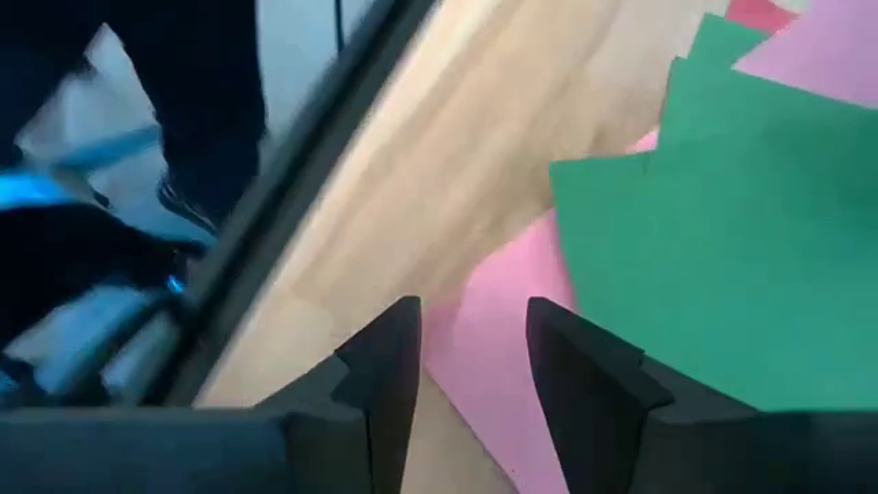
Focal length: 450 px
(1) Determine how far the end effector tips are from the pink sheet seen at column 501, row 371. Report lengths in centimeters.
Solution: 1.5 centimeters
